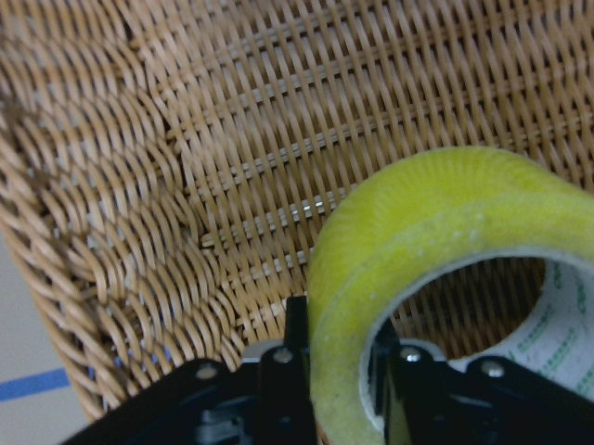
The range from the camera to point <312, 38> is 19.4 cm.
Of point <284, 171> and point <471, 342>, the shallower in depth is point <471, 342>.
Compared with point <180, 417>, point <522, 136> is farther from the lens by 11.5 cm.
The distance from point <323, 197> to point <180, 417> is 13.8 cm.
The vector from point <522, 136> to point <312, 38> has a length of 10.5 cm.
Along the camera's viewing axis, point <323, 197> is 20.7 cm out.
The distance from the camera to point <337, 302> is 11.5 cm.
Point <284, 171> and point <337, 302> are 10.2 cm apart.
